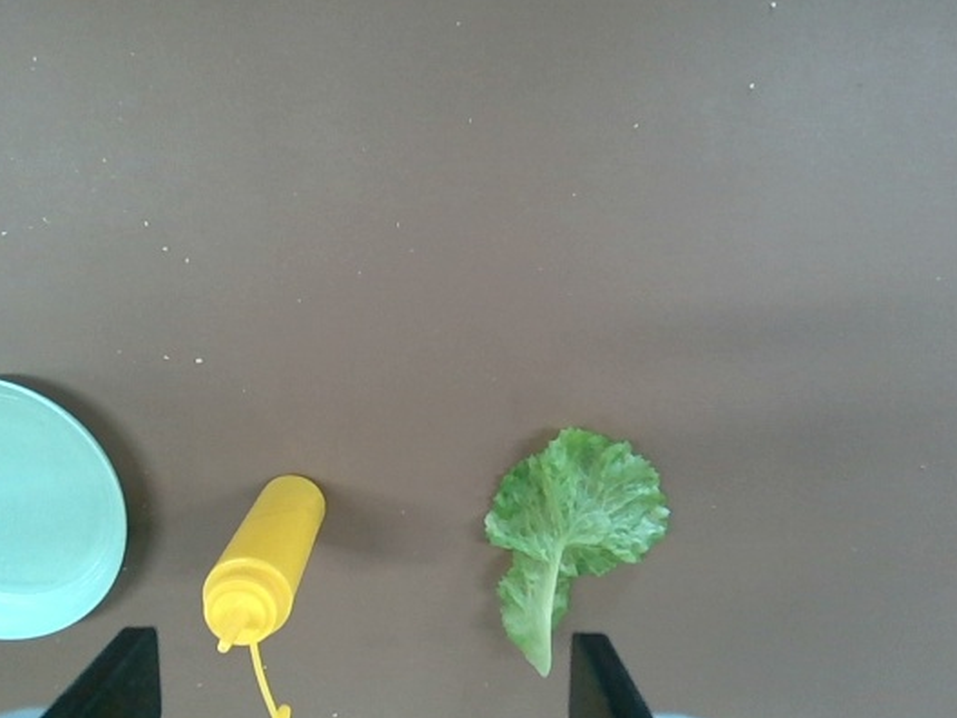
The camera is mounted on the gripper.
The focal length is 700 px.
Q: how far left or right do the fingers have to go to be in line with the lettuce at pixel [573, 514]
Answer in a sentence.
A: Measured sideways from the fingers, the position of the lettuce at pixel [573, 514] is 120mm to the right.
Q: How much more must the gripper move forward for its fingers to be level with the lettuce at pixel [573, 514]? Answer in a sentence.
A: Along the gripper's pointing direction, the lettuce at pixel [573, 514] lies ahead of the fingertips by 309mm.
